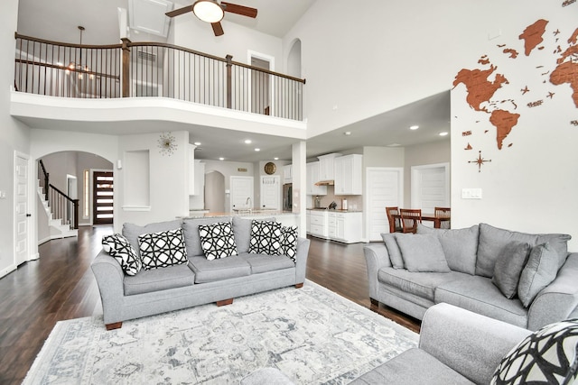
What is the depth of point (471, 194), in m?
3.100
